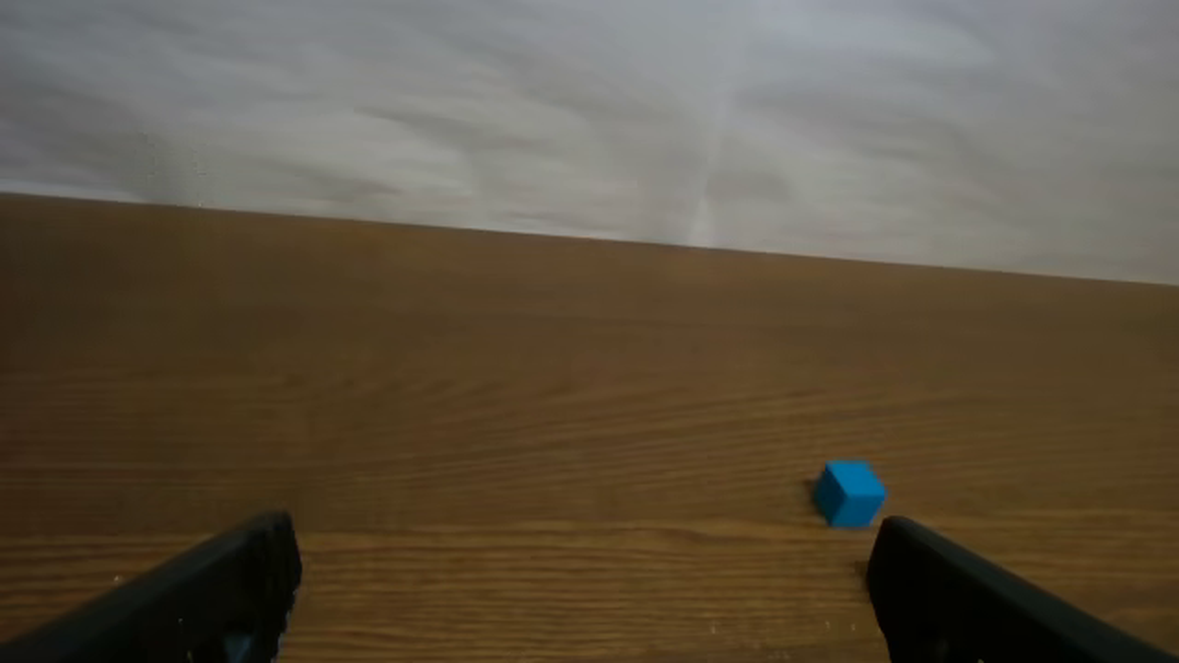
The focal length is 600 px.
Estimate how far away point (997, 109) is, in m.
0.643
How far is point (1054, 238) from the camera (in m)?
0.752
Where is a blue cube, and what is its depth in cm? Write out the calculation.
Pixel: (850, 490)
Opposite edges: (850, 461), (850, 525)
Apparent size = 525 − 461 = 64 px
Actual size ≈ 3.7 cm
Distance from the camera = focal length × actual size ÷ apparent size = 600 × 3.7 ÷ 64 = 34.7 cm
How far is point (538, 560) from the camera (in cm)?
29.9
